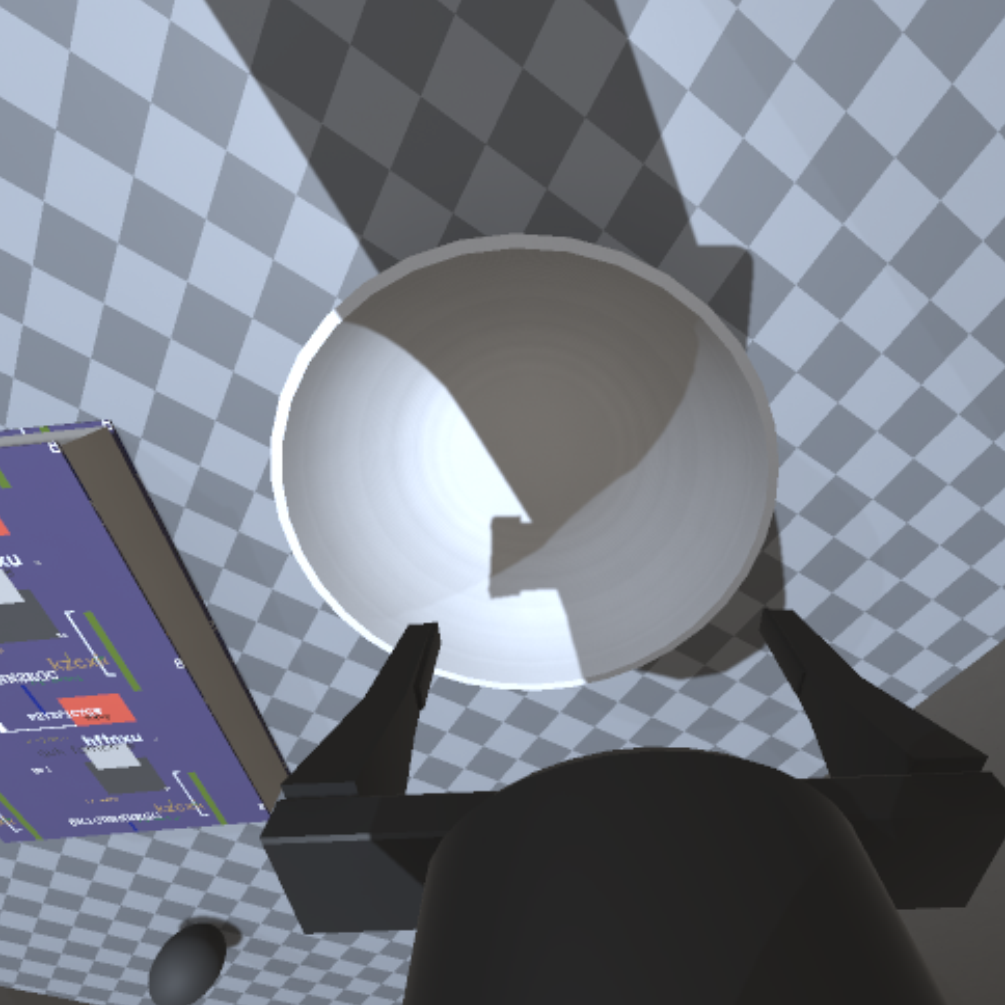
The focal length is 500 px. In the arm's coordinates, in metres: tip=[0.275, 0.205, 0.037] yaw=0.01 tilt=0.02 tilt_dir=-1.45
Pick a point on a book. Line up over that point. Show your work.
Book: pixel (98, 655)
Going straight down, the gripper lands at: (578, 479)
Error right in the image ≈ -0.192 m
Error up in the image ≈ -0.061 m
Image right, in the arm's axes = (cos(yaw), sin(yaw)) = (cos(0.01), sin(0.01)) = (1.000, 0.010)
Image up, in the arm's axes = (-sin(yaw), cos(yaw)) = (-0.010, 1.000)
Move = error right × image right + error up × image up = -0.192 × (1.000, 0.010) + (-0.061) × (-0.010, 1.000) = (-0.191, -0.063) m
Goal = tip + move = (0.275, 0.205) + (-0.191, -0.063) = (0.084, 0.142) m
Distance to move = √((-0.191)² + (-0.063)²) = 0.201 m
Lined up before the move (within 0.02 m)? 0.201 ≥ 0.02, so no
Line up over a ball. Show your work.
Ball: pixel (187, 966)
Going straight down, the gripper lands at: (578, 479)
Error right in the image ≈ -0.239 m
Error up in the image ≈ -0.305 m
Image right, in the arm's axes = (cos(yaw), sin(yaw)) = (cos(0.01), sin(0.01)) = (1.000, 0.010)
Image up, in the arm's axes = (-sin(yaw), cos(yaw)) = (-0.010, 1.000)
Move = error right × image right + error up × image up = -0.239 × (1.000, 0.010) + (-0.305) × (-0.010, 1.000) = (-0.236, -0.307) m
Goal = tip + move = (0.275, 0.205) + (-0.236, -0.307) = (0.039, -0.102) m
Distance to move = √((-0.236)² + (-0.307)²) = 0.387 m
Lined up before the move (within 0.02 m)? 0.387 ≥ 0.02, so no
